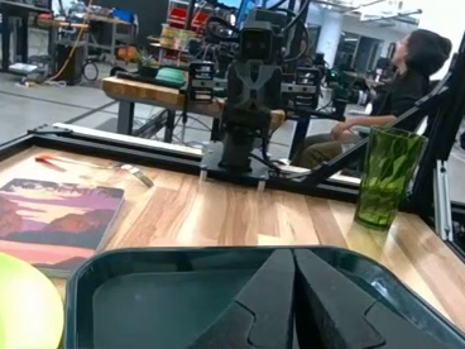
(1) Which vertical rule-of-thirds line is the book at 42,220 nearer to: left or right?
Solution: left
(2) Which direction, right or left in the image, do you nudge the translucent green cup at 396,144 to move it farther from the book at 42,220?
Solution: right
